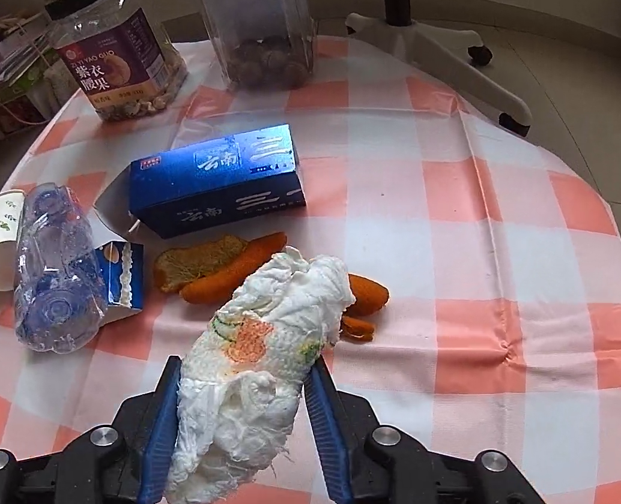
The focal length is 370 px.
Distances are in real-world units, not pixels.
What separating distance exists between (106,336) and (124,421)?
164 mm

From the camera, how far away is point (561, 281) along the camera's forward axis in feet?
0.660

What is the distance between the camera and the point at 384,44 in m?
0.625

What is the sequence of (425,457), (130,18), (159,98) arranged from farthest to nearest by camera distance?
1. (159,98)
2. (130,18)
3. (425,457)

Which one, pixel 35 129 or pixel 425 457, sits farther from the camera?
pixel 35 129

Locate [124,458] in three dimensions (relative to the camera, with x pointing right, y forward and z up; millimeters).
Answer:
(-40, 65, -46)

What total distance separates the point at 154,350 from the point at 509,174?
279 millimetres

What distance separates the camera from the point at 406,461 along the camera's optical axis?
0.231 feet

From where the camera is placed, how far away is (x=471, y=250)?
0.723 ft

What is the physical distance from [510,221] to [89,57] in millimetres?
391

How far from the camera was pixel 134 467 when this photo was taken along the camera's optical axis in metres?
0.063

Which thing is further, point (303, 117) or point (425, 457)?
point (303, 117)

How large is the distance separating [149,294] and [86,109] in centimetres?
33.1

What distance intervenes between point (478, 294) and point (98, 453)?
205 millimetres

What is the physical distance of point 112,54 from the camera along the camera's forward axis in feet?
0.925

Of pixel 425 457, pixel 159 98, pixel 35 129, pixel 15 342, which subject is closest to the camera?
pixel 425 457

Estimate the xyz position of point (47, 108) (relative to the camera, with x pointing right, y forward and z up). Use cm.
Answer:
(-84.9, 94.1, 50.8)

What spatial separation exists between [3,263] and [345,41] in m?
0.435

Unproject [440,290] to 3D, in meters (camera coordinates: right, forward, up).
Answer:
(0.077, 0.209, -0.022)

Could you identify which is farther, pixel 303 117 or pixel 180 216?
pixel 303 117

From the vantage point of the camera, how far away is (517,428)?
159mm

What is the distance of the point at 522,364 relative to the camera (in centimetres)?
17.7

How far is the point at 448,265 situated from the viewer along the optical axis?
0.217 metres
